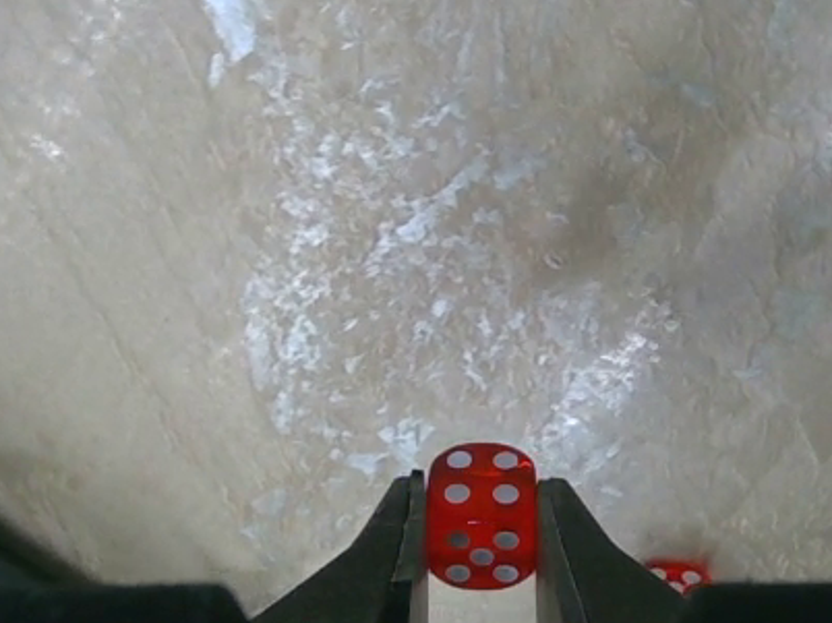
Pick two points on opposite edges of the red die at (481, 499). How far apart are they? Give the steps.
True size: about 2.3 cm
Edge pixels: (481, 443), (481, 588)
Size in pixels = 588 - 443 = 145 px
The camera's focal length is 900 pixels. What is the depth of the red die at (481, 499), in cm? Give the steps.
Distance = focal length * true size / size in pixels = 900 * 2.3 / 145 = 14.3 cm
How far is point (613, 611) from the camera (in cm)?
8.2
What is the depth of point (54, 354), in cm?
20.6
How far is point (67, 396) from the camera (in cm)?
21.1
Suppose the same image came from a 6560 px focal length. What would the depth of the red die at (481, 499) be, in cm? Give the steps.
Distance = focal length * true size / size in pixels = 6560 * 2.3 / 145 = 104.1 cm
